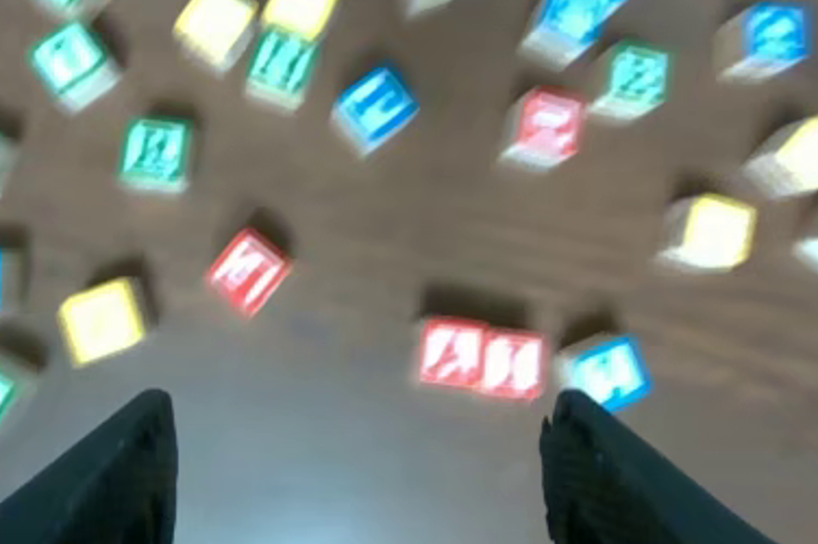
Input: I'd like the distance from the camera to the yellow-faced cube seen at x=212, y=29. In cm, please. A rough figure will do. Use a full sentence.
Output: The photo places the yellow-faced cube seen at x=212, y=29 at a depth of 36 cm.
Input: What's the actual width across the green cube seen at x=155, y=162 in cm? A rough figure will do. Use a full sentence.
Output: To fit around the green cube seen at x=155, y=162, the fingers should spread 3 cm.
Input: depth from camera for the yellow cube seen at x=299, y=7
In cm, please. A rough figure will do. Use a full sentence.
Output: The estimated depth of the yellow cube seen at x=299, y=7 from the camera is 37 cm.
